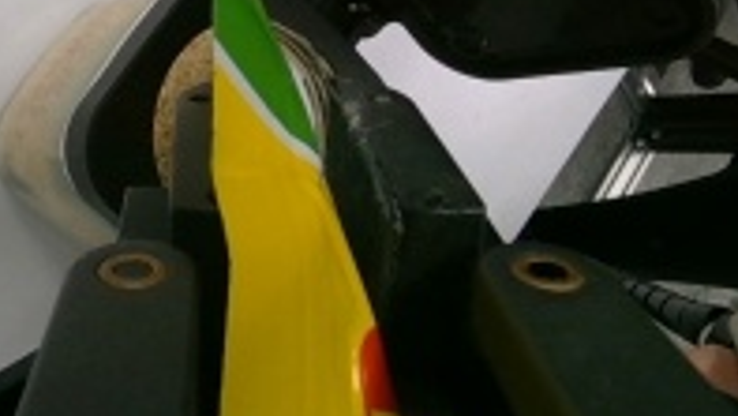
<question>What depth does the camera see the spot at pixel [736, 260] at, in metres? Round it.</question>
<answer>0.51 metres from the camera.</answer>
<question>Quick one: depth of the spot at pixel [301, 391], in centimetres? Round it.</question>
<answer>It's about 7 centimetres away.</answer>
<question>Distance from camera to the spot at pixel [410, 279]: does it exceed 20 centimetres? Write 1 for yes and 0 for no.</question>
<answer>0</answer>
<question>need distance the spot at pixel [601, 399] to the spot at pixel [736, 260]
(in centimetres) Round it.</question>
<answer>I get 48 centimetres.</answer>
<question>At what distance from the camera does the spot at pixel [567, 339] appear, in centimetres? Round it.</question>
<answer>7 centimetres from the camera.</answer>
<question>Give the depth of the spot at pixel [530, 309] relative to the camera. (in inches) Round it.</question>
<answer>Roughly 3 inches.</answer>
